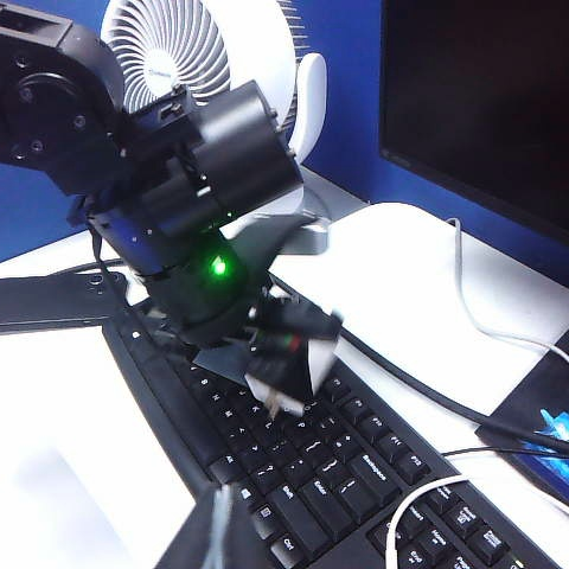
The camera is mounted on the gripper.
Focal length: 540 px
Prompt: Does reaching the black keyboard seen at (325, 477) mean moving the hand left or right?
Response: right

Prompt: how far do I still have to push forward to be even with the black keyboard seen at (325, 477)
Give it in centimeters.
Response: 18.3

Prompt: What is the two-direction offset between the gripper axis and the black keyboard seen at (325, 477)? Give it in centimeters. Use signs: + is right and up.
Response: [4.1, -22.3]

